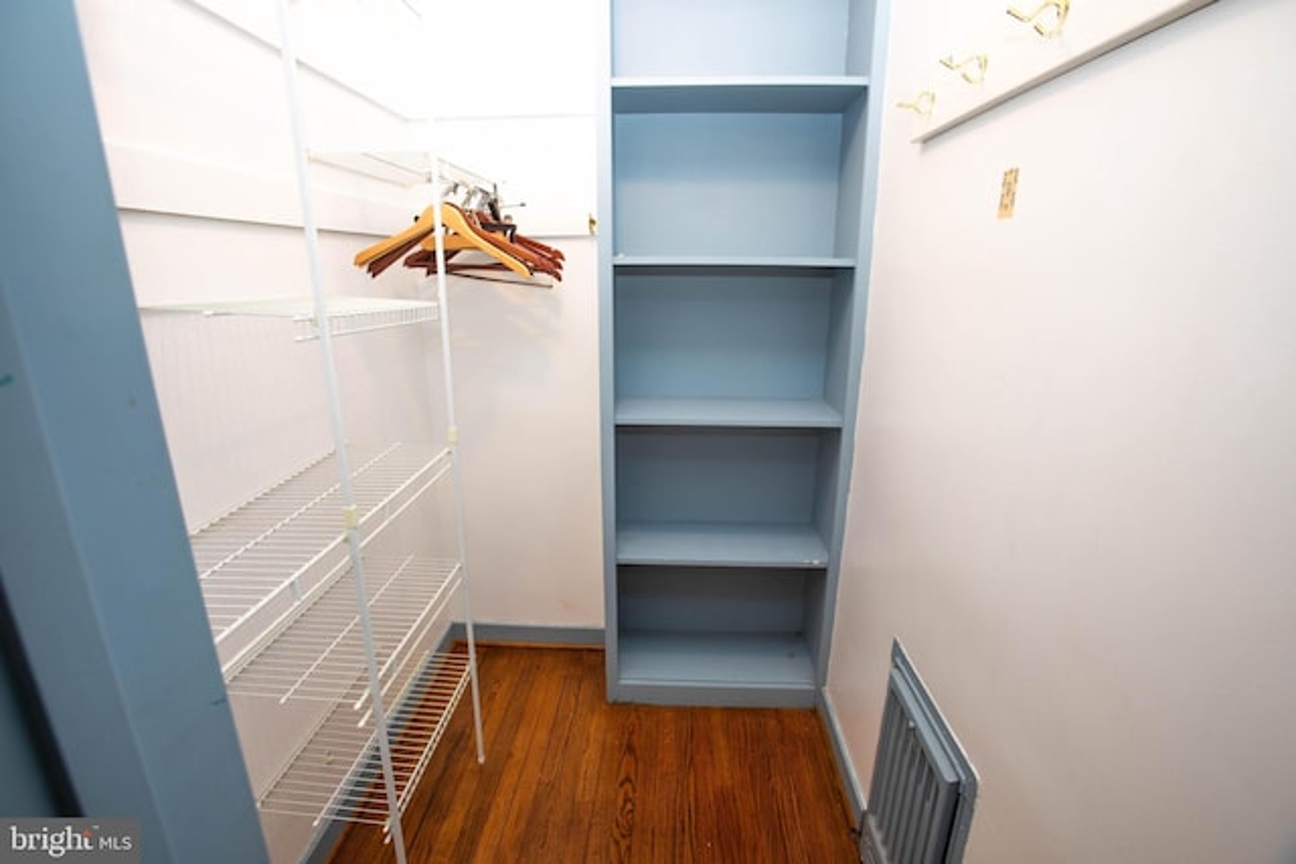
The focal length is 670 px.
Give an estimate of the overall length of the light blue shelf @ (736, 94). (in meters)
Around 0.61 m
Give me the depth of the light blue shelf @ (736, 94). (in meters)
Around 1.59 m
How far off is the wooden hanger @ (480, 239) from whoever took this picture? (in meters)
Around 1.50 m
